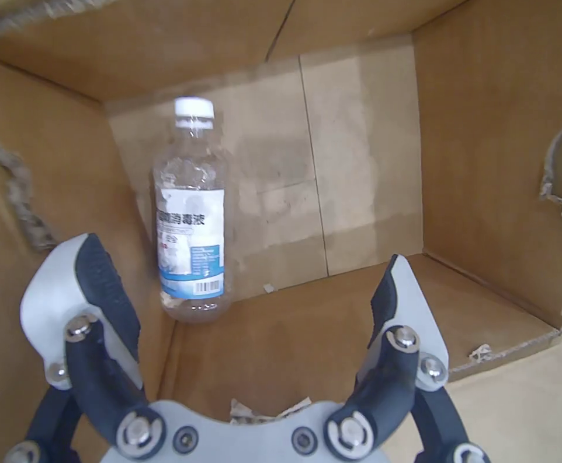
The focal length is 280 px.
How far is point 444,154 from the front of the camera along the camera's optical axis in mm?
274

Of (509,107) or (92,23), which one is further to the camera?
(509,107)

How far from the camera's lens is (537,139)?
19.1cm

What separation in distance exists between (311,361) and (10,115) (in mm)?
231

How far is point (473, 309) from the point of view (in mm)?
231

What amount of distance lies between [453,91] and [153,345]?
323mm

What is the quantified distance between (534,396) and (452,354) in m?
0.056

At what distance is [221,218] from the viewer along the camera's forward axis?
0.722 feet

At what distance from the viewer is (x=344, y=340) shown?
22.5 centimetres

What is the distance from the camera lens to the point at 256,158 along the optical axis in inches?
10.71

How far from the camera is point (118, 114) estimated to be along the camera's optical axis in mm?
234

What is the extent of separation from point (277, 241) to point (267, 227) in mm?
20

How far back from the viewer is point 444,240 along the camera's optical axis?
0.299 meters

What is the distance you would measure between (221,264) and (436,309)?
18.2 cm

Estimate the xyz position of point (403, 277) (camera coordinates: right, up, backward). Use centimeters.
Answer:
(4.8, -1.8, -11.3)

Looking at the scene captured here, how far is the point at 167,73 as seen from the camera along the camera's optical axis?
20.3 cm

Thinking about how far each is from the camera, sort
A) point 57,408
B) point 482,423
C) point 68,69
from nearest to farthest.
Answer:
point 57,408 → point 68,69 → point 482,423

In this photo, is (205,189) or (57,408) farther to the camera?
(205,189)

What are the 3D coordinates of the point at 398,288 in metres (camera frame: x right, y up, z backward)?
(0.044, -0.021, -0.108)

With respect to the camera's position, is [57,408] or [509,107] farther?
[509,107]

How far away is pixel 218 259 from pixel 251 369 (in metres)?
0.089

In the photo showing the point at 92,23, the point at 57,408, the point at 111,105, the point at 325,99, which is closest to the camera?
the point at 57,408

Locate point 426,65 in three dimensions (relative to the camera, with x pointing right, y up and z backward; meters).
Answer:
(0.132, 0.151, -0.267)
